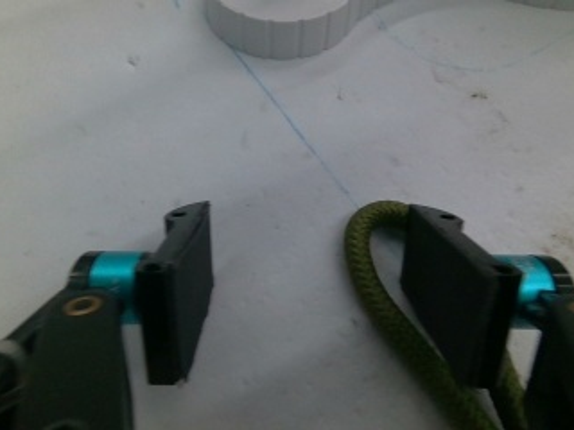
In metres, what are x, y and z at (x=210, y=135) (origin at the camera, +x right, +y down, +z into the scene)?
(-0.024, -0.025, 0.119)

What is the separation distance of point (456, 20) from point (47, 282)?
0.160 metres

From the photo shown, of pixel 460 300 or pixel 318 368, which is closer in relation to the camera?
pixel 460 300

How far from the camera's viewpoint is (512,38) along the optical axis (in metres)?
0.142

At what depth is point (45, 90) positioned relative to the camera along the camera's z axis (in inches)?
4.86

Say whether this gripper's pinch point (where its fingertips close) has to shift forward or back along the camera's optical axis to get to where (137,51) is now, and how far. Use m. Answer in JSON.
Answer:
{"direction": "forward", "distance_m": 0.019}

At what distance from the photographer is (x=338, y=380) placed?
0.092m

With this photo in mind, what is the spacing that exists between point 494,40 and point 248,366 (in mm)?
138

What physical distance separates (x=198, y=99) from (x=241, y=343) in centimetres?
7.7

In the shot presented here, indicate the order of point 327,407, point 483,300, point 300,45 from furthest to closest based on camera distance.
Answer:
point 300,45, point 327,407, point 483,300

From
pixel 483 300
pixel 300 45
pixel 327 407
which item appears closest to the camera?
pixel 483 300

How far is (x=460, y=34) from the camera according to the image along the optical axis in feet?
0.464

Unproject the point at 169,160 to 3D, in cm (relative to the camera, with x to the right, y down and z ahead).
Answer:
(-3.5, -1.6, 11.5)

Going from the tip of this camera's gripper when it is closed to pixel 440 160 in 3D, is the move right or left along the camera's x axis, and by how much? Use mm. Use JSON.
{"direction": "right", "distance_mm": 41}

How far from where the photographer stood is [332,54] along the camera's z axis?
0.443 ft

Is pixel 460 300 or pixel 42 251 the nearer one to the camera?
pixel 460 300

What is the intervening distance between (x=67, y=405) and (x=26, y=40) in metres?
0.141

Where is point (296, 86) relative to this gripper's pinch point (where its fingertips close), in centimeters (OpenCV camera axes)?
(-0.2, -4.9, 1.5)

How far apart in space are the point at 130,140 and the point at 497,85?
0.399 ft

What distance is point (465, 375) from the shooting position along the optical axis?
0.069 metres

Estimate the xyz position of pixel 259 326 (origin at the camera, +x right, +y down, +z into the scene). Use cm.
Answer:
(-0.7, 2.8, 9.6)

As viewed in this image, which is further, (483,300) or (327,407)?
(327,407)

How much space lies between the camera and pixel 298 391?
0.296ft

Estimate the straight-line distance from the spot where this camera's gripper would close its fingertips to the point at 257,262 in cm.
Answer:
1.8

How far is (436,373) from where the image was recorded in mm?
92

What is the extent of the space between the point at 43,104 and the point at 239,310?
0.304 feet

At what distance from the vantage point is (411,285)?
0.094 metres
